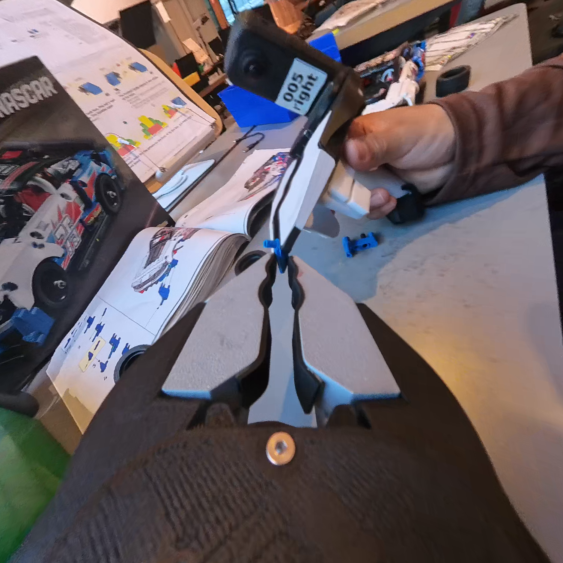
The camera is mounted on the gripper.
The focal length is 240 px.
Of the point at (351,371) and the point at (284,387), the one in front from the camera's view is the point at (351,371).
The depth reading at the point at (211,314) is 9.0 centimeters.
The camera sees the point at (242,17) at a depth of 16.7 centimeters.
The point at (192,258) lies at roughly 29.2 centimeters from the camera.
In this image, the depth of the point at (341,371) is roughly 6.9 centimeters.
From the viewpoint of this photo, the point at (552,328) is 14.0 centimeters away.
